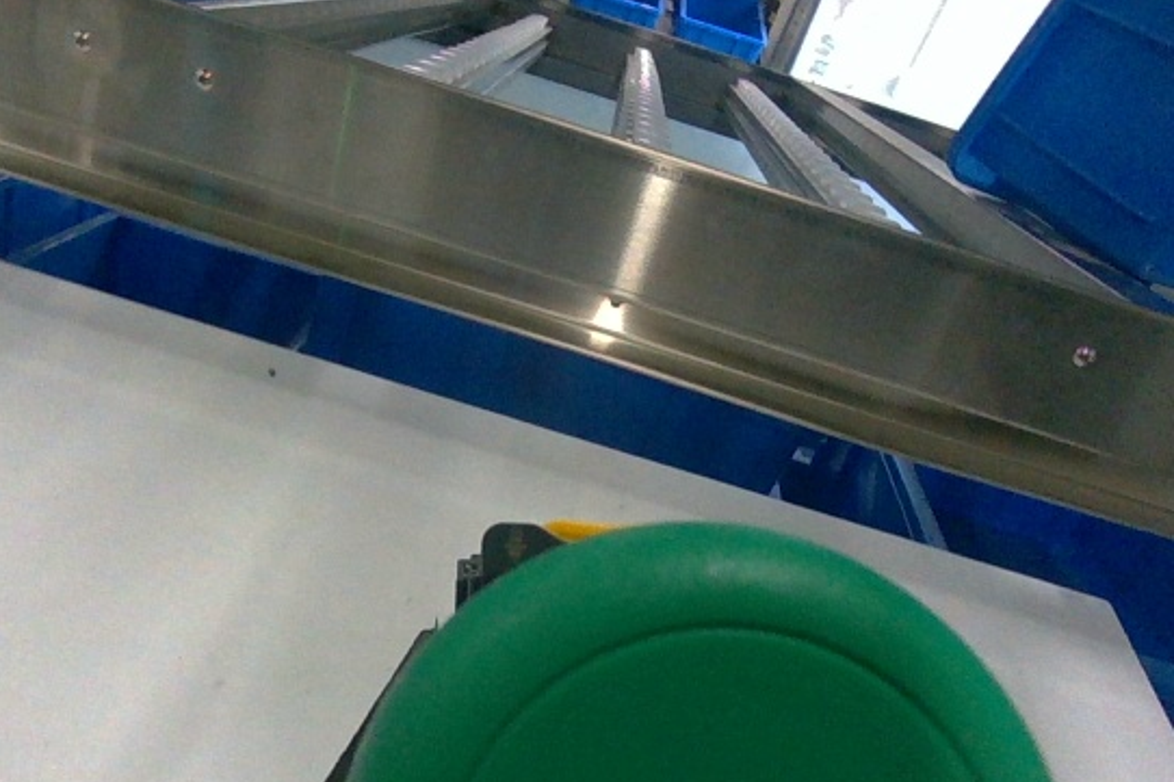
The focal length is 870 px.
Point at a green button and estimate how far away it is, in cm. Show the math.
Position in the image: (709, 776)
Endpoints: (360, 745), (1036, 745)
Size in pixels = 1036 - 360 = 676 px
Actual size ≈ 5.2 cm
Depth = focal length * actual size / size in pixels = 870 * 5.2 / 676 = 6.7 cm
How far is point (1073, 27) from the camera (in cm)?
50.7
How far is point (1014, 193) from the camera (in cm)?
55.0
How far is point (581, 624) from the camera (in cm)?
6.4
